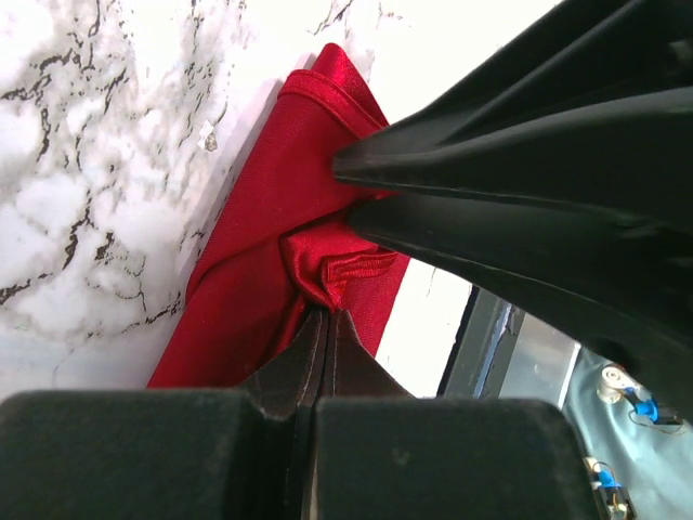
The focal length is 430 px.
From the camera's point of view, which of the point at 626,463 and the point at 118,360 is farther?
the point at 626,463

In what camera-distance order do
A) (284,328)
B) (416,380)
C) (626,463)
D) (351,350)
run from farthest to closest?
(626,463)
(416,380)
(284,328)
(351,350)

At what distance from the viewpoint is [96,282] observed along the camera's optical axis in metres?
0.10

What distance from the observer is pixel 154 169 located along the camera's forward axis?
10.1cm

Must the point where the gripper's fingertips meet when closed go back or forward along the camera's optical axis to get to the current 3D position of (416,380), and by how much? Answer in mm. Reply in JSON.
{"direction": "forward", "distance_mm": 98}

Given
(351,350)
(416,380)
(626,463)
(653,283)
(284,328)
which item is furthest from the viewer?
(626,463)

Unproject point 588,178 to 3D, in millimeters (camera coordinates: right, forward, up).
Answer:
(37, 66, 14)

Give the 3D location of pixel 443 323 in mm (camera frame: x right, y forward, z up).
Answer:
(57, 259, -36)

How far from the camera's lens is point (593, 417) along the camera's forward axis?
2.743 feet

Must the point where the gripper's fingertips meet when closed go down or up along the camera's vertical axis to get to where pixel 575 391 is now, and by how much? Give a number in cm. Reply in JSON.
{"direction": "down", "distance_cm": 24.3}

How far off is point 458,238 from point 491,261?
12 mm

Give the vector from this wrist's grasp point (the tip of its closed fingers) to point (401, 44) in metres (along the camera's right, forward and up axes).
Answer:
(0.027, 0.017, 0.106)

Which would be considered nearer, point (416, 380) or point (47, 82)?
point (47, 82)

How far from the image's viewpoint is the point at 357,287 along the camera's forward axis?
0.16 metres

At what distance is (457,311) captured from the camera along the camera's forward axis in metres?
0.27

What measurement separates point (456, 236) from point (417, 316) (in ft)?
0.42

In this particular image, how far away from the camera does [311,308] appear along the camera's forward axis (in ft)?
0.47

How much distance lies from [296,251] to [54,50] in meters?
0.07

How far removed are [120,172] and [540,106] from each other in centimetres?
9.4

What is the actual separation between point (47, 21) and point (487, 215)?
0.333 ft

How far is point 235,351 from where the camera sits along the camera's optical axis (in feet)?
0.42

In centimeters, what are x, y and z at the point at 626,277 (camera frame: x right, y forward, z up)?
(5.2, 7.9, -0.2)

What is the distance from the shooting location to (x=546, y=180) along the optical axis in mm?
72

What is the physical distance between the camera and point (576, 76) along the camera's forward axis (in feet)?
0.29

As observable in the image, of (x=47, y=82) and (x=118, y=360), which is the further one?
(x=118, y=360)

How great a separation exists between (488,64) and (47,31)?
0.10 m

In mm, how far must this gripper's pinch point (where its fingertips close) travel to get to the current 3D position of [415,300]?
85
